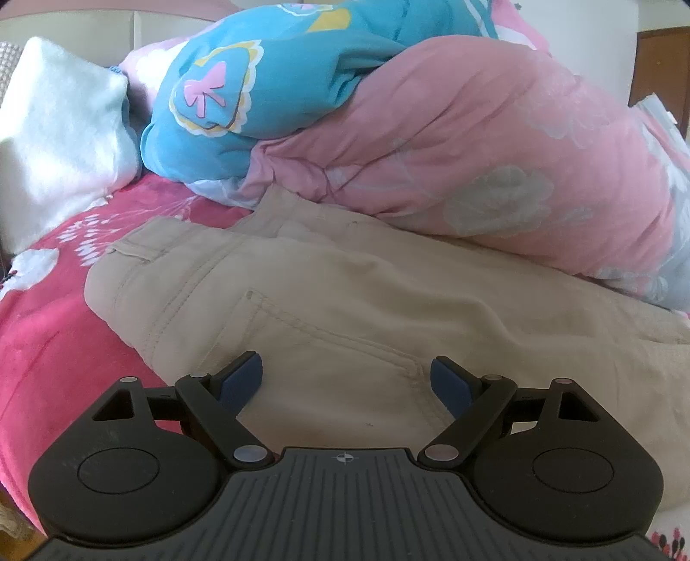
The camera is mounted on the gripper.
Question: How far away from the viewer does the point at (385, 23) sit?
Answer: 25.6 centimeters

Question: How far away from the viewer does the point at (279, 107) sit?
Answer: 24.7 centimeters

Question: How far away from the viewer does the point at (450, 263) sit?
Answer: 32.1 centimeters

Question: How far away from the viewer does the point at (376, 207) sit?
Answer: 36.8 centimeters

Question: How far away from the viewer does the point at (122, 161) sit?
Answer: 36.1 centimeters

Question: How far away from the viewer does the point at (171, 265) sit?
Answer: 18.1 centimeters

